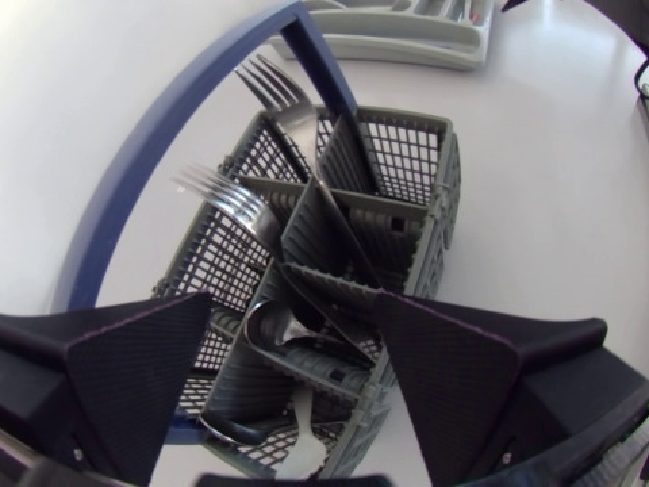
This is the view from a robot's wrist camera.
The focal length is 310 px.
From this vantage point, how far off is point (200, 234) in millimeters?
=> It's about 200mm away.
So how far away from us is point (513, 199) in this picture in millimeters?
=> 247mm.
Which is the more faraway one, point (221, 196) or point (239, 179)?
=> That would be point (239, 179).
